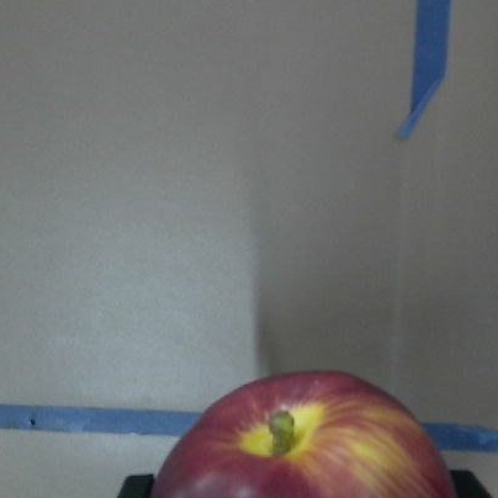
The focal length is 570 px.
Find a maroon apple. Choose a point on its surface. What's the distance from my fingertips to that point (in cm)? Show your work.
Where the fingertips would meet: pixel (296, 494), depth ≈ 16.0 cm
Maroon apple: pixel (305, 480), depth ≈ 12.6 cm
Forward = object depth - fingertip depth = 12.6 - 16.0 = -3.4 cm
Right of the fingertips ≈ -0.1 cm
Down from the fingertips ≈ -1.5 cm
Distance = sqrt(forward^2 + right^2 + down^2) = sqrt((-3.4)^2 + (-0.1)^2 + (-1.5)^2) = 3.7 cm
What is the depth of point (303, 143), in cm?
18.2
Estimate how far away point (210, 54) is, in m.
0.180
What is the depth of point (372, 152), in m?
0.180
